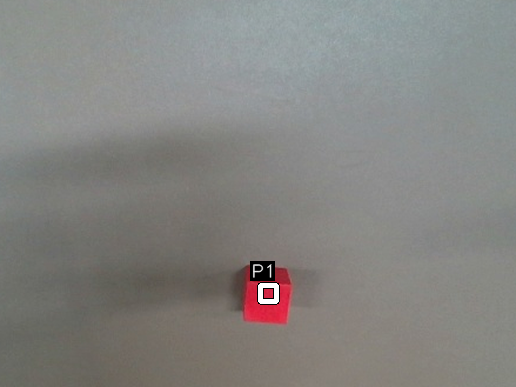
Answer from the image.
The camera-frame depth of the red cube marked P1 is 358 mm.
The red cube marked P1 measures 37 mm across.
